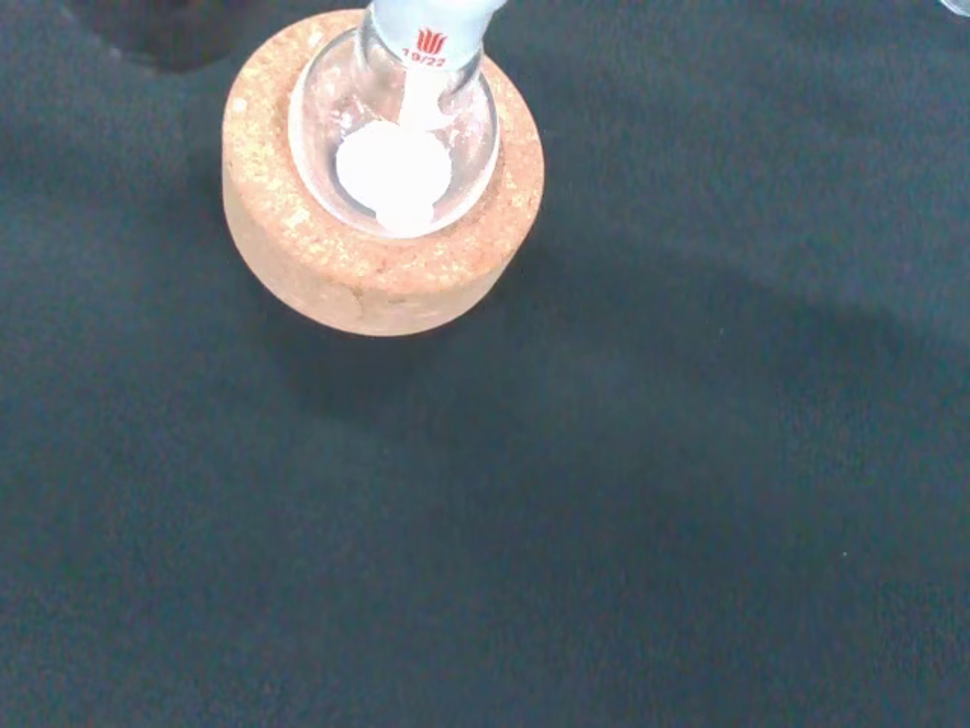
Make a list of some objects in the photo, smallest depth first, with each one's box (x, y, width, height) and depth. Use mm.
- clear glass flask: [288, 0, 217, 240], 207 mm
- cork ring stand: [223, 11, 321, 326], 212 mm
- white powder: [335, 121, 117, 114], 213 mm

